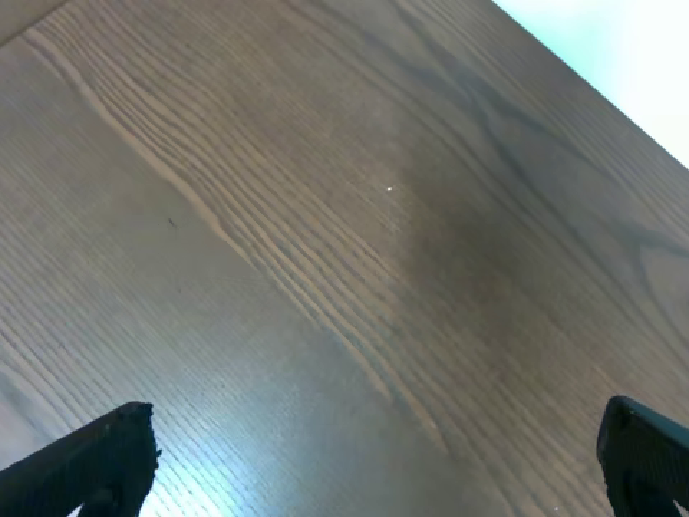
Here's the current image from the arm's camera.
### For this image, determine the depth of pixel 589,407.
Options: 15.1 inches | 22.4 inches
15.1 inches

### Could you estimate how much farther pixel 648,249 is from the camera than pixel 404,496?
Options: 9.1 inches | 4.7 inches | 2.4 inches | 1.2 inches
2.4 inches

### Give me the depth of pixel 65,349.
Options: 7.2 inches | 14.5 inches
14.5 inches

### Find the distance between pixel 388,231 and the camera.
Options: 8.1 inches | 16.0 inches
16.0 inches

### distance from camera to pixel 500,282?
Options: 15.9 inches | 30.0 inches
15.9 inches

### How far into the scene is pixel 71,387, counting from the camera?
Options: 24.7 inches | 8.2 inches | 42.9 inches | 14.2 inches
14.2 inches

